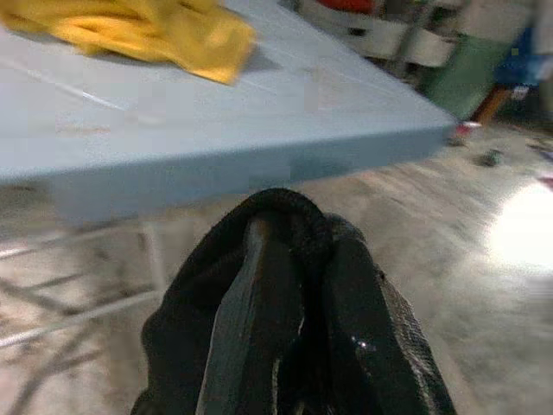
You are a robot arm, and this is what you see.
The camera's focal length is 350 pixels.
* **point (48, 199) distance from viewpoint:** 0.189 metres
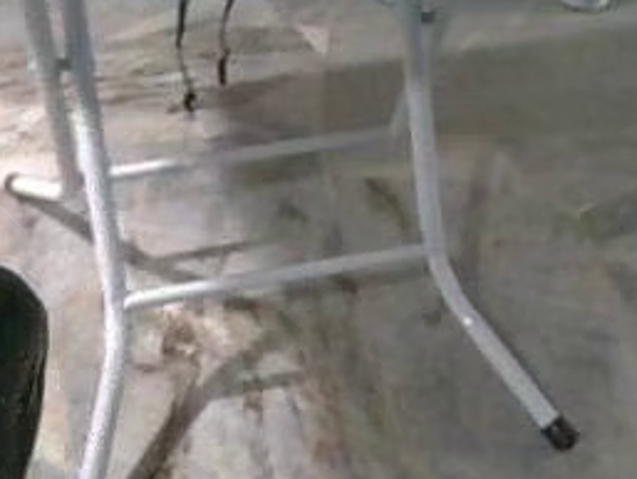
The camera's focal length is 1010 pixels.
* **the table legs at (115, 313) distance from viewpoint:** 0.967 metres
